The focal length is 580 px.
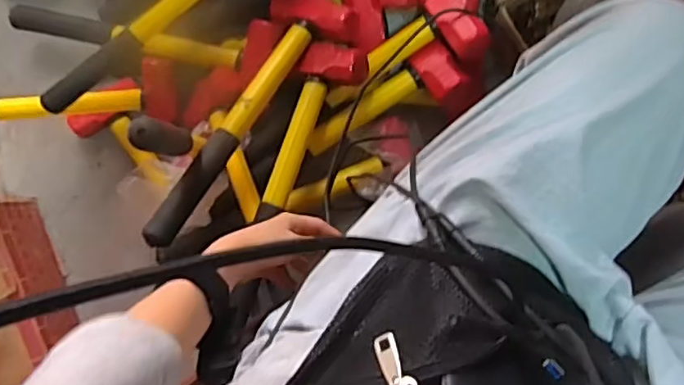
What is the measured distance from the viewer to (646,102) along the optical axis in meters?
0.395

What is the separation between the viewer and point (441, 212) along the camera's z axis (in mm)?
417

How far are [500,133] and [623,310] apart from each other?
5.99 inches

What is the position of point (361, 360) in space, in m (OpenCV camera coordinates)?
(0.014, 0.106, 0.383)

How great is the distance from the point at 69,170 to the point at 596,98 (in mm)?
737

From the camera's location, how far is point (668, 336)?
0.404m

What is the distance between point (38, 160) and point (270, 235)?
46.4cm

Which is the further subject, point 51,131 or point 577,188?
point 51,131

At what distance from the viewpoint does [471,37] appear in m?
0.698

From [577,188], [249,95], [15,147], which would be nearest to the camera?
[577,188]

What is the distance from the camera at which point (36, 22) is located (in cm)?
80.7

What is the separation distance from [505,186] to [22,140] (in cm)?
74.1

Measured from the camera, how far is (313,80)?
749 mm

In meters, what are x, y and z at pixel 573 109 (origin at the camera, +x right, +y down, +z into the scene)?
(0.169, -0.060, 0.405)

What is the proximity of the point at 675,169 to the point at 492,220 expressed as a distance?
0.161 metres

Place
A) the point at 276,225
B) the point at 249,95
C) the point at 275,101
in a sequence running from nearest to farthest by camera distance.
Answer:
the point at 276,225
the point at 249,95
the point at 275,101

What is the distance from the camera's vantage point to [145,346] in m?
0.319

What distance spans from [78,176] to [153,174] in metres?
0.128

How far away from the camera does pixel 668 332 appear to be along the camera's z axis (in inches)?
15.97

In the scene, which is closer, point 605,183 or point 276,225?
point 605,183

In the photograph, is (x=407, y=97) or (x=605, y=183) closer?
(x=605, y=183)

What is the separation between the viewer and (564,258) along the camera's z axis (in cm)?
40.0

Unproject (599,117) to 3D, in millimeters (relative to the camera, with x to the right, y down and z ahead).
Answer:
(182, -53, 393)
